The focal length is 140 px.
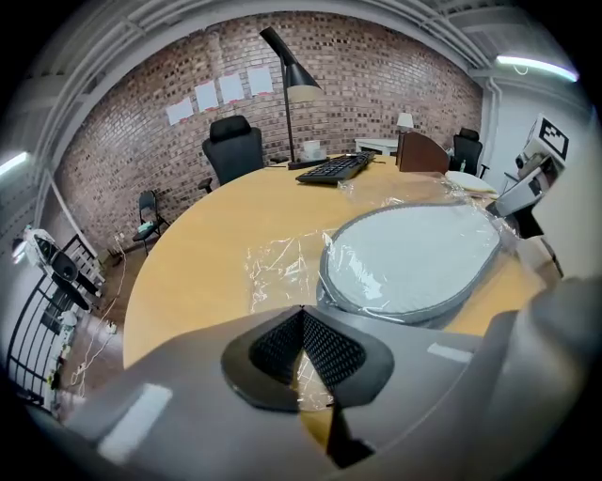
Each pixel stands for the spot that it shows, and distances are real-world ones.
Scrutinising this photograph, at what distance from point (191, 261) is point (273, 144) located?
1587 millimetres

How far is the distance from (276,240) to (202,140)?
1759 millimetres

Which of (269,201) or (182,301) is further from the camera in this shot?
(269,201)

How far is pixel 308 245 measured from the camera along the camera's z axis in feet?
0.568

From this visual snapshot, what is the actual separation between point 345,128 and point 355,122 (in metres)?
0.143

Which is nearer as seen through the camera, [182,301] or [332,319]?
[332,319]

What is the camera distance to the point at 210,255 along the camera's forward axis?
0.190m

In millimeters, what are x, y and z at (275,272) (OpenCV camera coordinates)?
(-27, 38, 149)

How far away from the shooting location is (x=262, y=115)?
116.0cm

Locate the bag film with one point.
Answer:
(282,273)

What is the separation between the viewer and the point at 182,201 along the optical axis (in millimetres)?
1511

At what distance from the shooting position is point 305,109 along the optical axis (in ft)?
3.882

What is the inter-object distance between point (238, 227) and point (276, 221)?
68 mm

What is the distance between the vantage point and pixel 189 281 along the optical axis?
156 millimetres

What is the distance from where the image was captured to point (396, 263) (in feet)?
0.354

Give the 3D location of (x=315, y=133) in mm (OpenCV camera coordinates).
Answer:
(175, -1154, 1363)

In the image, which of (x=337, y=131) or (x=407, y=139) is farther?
(x=337, y=131)

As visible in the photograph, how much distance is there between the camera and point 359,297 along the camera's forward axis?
0.102 metres
